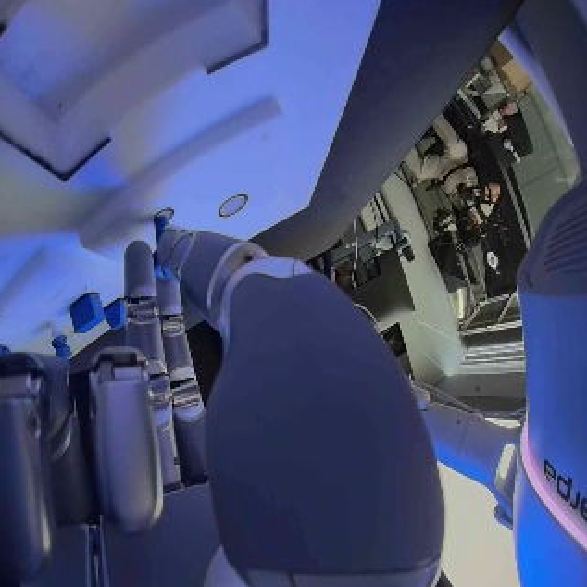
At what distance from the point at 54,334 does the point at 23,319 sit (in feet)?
0.17

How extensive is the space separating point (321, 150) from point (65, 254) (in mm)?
179

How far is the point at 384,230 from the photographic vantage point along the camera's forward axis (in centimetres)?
141.9

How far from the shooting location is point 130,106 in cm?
5.1

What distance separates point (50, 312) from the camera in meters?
0.12

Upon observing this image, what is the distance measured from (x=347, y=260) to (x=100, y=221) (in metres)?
1.50

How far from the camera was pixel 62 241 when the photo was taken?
0.09 m

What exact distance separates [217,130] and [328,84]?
64 mm

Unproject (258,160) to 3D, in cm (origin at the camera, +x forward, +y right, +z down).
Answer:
(14.2, -1.8, -6.4)

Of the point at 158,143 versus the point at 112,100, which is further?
the point at 158,143

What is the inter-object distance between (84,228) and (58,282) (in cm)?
4.2

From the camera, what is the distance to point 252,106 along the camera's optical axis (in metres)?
0.10

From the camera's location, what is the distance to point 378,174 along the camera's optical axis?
32.6 centimetres

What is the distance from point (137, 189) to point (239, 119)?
0.175ft

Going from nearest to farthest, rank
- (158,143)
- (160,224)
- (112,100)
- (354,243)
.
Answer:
(112,100) < (158,143) < (160,224) < (354,243)

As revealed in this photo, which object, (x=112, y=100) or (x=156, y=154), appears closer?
(x=112, y=100)

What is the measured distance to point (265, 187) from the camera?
17.9 centimetres

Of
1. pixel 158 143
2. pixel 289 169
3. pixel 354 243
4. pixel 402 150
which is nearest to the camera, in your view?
pixel 158 143

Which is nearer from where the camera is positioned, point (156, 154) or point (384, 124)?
point (156, 154)

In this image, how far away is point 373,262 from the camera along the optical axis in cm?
154.5

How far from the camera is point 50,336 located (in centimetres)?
14.2

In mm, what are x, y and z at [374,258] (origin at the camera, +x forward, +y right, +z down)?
(1546, 508, -179)

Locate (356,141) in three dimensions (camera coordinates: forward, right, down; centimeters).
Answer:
(20.5, 5.8, -10.4)
